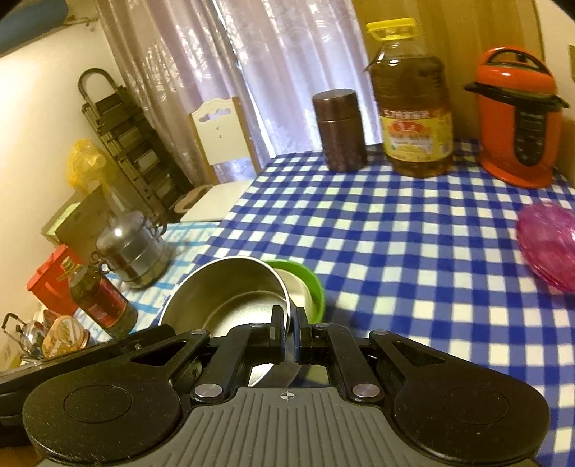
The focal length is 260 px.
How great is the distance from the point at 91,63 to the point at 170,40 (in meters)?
0.797

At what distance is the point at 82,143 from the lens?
1.392m

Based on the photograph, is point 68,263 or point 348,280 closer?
point 348,280

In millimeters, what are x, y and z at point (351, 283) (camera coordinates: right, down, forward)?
(96, 52, 392)

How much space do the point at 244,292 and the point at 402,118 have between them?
46.2 centimetres

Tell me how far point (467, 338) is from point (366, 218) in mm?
295

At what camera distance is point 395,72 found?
39.9cm

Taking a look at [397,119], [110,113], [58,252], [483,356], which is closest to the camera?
[483,356]

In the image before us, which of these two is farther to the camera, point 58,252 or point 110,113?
point 110,113

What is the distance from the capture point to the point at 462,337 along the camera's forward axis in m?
0.265

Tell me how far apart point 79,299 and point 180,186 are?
1788mm

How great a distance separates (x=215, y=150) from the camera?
1550 millimetres

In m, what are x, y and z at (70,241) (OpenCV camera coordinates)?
(-1.144, -0.037, 1.083)

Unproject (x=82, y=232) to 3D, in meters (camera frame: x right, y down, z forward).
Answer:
(-1.108, -0.088, 1.144)

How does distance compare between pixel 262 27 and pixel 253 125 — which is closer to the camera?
pixel 262 27

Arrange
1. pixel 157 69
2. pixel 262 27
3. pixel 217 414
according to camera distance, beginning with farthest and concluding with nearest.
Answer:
1. pixel 157 69
2. pixel 262 27
3. pixel 217 414

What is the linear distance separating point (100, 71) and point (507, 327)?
2.683 meters

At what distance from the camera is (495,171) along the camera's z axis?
443 mm

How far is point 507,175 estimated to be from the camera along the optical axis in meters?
0.418

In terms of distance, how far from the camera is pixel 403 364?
0.216ft

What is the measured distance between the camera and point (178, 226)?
130.2 centimetres

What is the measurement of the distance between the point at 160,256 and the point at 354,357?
1091mm

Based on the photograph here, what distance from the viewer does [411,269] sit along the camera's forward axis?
0.372 meters
